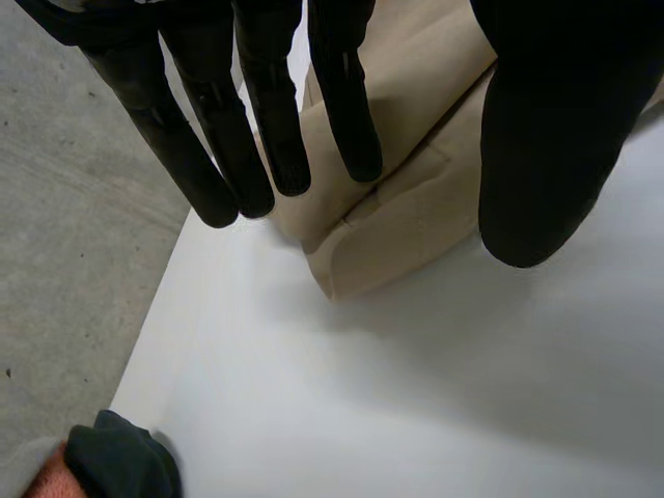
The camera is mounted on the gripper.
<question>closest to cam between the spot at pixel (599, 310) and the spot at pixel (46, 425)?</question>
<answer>spot at pixel (599, 310)</answer>
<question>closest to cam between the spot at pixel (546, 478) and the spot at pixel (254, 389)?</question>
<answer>spot at pixel (546, 478)</answer>
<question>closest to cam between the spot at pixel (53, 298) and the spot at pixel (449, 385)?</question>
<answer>spot at pixel (449, 385)</answer>
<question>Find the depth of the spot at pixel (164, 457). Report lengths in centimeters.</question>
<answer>24.9</answer>
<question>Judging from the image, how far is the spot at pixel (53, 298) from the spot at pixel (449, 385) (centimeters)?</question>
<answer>43.3</answer>
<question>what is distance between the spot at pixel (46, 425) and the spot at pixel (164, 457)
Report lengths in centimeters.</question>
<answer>24.0</answer>
